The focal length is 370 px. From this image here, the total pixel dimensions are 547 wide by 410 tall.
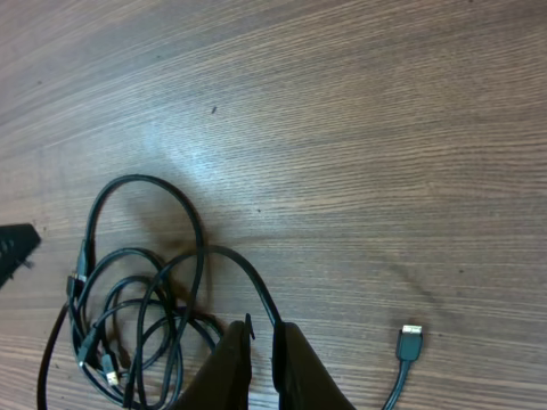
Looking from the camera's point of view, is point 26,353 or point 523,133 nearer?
point 523,133

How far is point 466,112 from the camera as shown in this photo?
0.24 m

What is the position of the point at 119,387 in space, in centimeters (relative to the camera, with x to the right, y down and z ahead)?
(-15.8, 18.7, 37.2)

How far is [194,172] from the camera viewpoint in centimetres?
32.8

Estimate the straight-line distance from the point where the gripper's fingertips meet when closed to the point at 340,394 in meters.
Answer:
0.04

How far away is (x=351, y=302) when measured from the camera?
277 mm

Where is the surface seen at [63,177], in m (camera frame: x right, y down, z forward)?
(-0.231, -0.031, 0.398)

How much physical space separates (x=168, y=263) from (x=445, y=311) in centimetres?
23.0

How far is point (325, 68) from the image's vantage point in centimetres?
27.6

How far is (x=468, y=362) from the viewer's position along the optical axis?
0.25 meters

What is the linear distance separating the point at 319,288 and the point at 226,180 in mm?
118

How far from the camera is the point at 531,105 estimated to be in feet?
0.74

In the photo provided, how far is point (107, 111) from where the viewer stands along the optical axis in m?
0.37

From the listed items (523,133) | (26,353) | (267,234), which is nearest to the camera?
(523,133)

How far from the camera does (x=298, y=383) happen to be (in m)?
0.06

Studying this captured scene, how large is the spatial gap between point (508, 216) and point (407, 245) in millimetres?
64

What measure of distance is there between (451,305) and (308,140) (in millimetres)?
153

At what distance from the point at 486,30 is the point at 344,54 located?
0.294 feet

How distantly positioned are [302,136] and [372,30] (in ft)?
0.29

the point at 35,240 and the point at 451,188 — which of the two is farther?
the point at 35,240

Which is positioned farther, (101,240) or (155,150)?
(101,240)

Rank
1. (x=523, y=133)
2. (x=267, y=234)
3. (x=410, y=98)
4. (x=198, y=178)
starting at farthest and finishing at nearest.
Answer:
1. (x=198, y=178)
2. (x=267, y=234)
3. (x=410, y=98)
4. (x=523, y=133)

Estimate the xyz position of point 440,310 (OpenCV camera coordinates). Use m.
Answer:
(0.113, 0.071, 0.252)

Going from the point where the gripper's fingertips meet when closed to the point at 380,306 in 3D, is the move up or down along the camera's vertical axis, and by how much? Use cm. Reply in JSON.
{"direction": "down", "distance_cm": 3.9}

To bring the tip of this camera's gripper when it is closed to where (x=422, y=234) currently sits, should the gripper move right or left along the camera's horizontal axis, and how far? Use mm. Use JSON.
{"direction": "right", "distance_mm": 104}

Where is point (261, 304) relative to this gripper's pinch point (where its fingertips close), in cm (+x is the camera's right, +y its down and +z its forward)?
(-0.8, 4.8, 21.2)

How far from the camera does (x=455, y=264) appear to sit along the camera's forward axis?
247 millimetres
